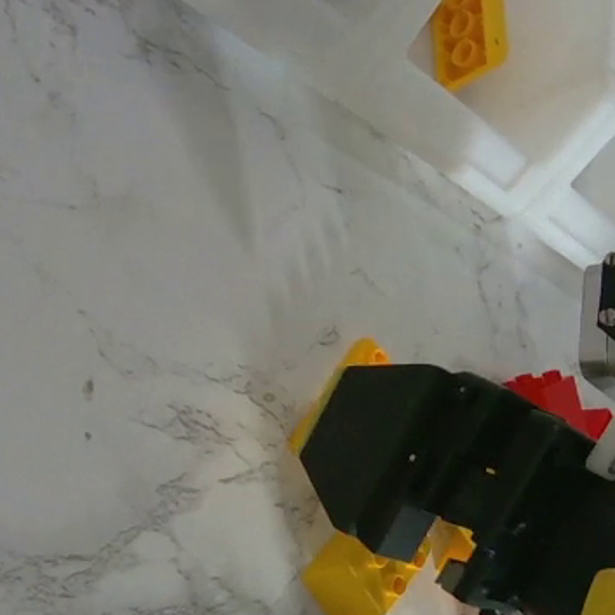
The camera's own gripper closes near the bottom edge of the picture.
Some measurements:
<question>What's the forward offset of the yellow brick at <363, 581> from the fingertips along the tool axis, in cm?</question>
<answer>Close to 13.3 cm.</answer>
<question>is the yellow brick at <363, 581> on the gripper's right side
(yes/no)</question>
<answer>yes</answer>
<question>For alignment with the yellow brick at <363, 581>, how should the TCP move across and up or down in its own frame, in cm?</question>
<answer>You'd move 4.9 cm right and 13.0 cm down.</answer>
